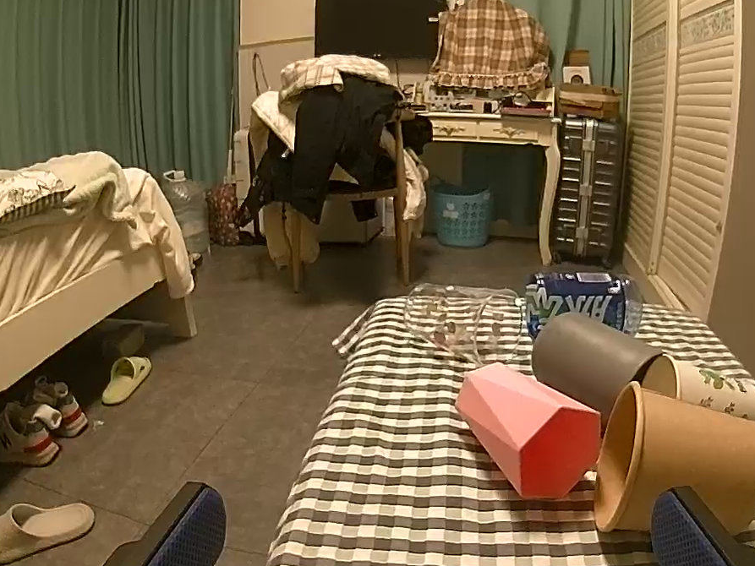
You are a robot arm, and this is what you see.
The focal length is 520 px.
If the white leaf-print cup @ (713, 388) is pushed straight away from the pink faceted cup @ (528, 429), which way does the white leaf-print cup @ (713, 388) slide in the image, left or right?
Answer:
right
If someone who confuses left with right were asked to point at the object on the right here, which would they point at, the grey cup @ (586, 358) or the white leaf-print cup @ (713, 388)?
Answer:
the grey cup
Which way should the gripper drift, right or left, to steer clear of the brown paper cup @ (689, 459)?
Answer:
left
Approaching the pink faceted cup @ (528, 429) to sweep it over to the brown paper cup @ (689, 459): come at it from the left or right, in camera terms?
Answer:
left
